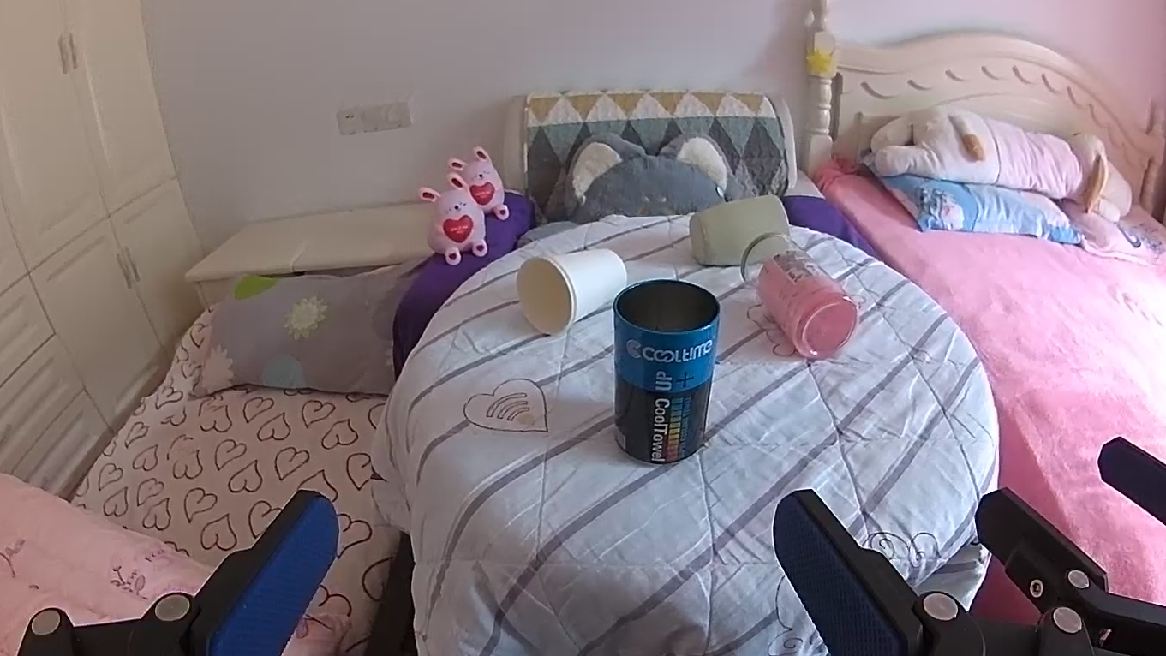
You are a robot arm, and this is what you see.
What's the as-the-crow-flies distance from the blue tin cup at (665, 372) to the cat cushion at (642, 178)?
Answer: 36.3in.
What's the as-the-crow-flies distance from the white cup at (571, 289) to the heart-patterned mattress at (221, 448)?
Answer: 38.6in.
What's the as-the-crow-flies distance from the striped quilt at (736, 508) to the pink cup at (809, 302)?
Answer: 7.6in.
